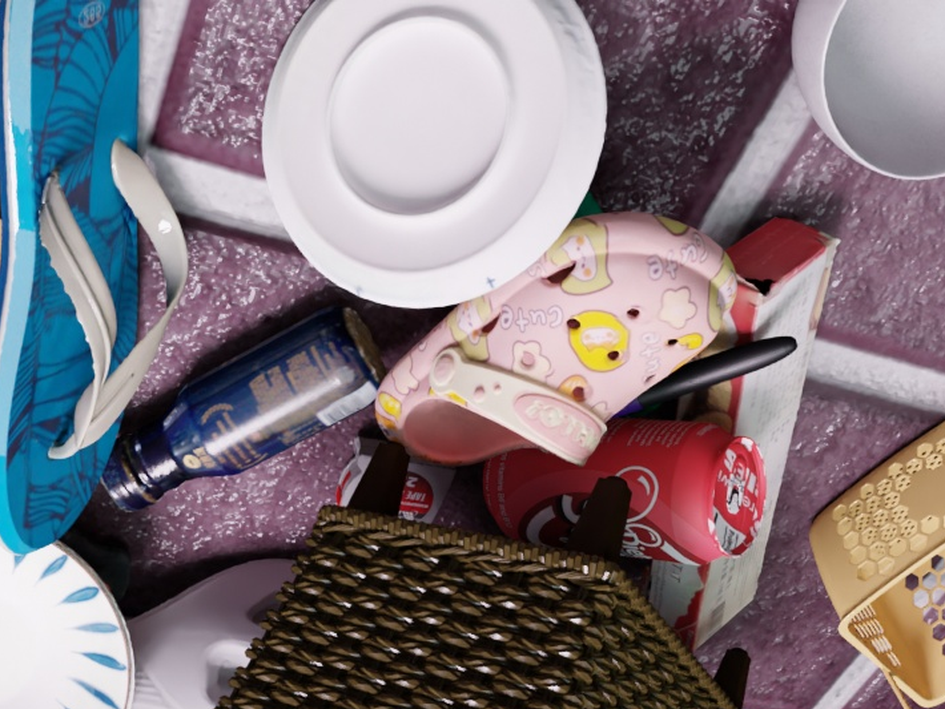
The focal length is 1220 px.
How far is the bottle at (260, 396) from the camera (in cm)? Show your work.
Opposite edges: (101, 484), (374, 341)
Actual size parallel to the image plane ~ 16.3 cm
Size in pixels = sqrt((374 - 101)**2 + (484 - 341)**2) = 308 px
Distance from the camera = focal length * actual size / size in pixels = 1220 * 16.3 / 308 = 64.6 cm
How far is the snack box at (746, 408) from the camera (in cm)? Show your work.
Opposite edges: (792, 219), (693, 649)
Actual size parallel to the image plane ~ 25.6 cm
Size in pixels = sqrt((792 - 693)**2 + (649 - 219)**2) = 441 px
Distance from the camera = focal length * actual size / size in pixels = 1220 * 25.6 / 441 = 70.8 cm
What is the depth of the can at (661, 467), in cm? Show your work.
Opposite edges: (483, 469), (764, 501)
Actual size parallel to the image plane ~ 15.5 cm
Size in pixels = sqrt((764 - 483)**2 + (501 - 469)**2) = 283 px
Distance from the camera = focal length * actual size / size in pixels = 1220 * 15.5 / 283 = 66.8 cm
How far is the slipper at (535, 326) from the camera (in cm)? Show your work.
Opposite edges: (434, 462), (692, 228)
Actual size parallel to the image plane ~ 16.1 cm
Size in pixels = sqrt((692 - 434)**2 + (462 - 228)**2) = 348 px
Distance from the camera = focal length * actual size / size in pixels = 1220 * 16.1 / 348 = 56.4 cm
